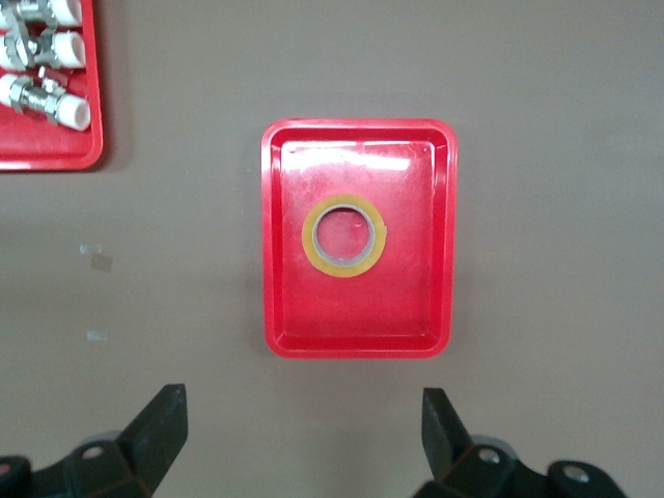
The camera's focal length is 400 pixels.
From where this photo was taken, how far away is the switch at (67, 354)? I don't see the switch anywhere in the frame.
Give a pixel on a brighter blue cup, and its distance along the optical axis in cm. I'd need a view that shows the brighter blue cup, and this one doesn't.
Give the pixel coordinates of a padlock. No padlock in view, so I can't say.
